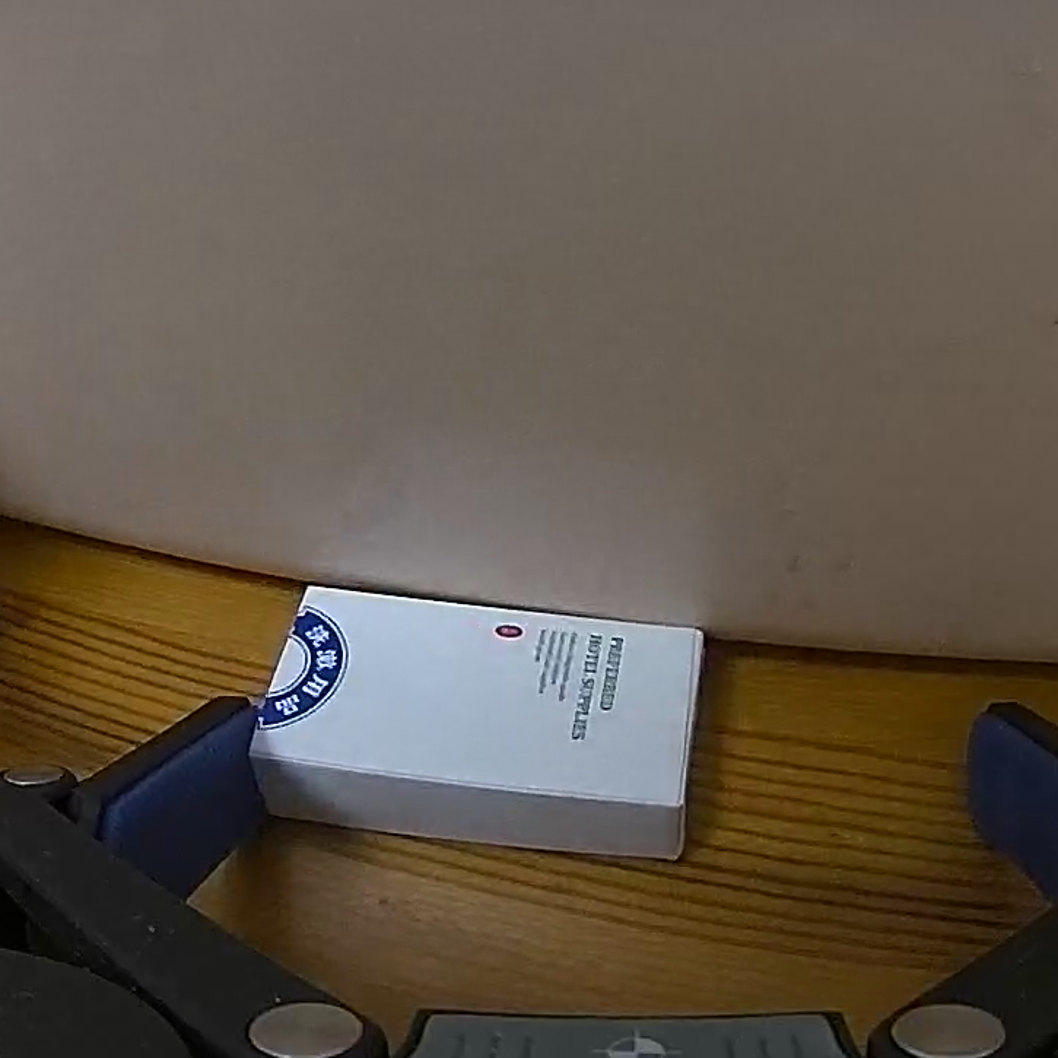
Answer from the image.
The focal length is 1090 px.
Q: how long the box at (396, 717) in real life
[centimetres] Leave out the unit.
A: 5.9
